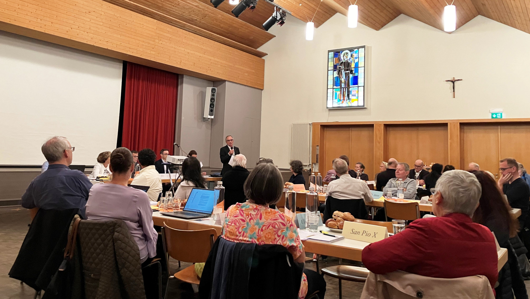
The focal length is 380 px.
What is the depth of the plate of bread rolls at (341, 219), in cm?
286.3
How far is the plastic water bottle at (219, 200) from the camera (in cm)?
340.6
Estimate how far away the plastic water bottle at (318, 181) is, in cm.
635.2
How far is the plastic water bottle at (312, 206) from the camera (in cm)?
287.7
